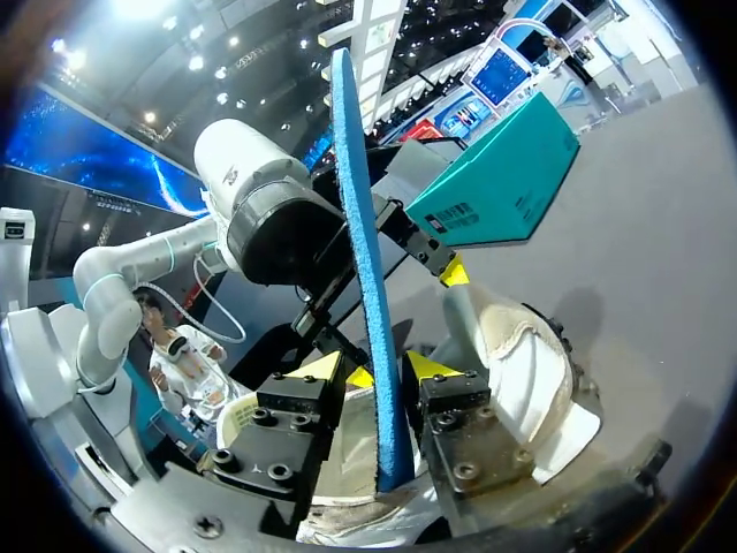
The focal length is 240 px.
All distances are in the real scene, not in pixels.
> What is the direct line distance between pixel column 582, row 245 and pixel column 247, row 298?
My estimate is 280.6 cm.
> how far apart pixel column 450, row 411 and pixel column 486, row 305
About 5.1 cm.
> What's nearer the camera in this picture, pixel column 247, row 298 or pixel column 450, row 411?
Pixel column 450, row 411 is nearer the lens.
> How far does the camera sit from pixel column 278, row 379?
8.2 cm from the camera.
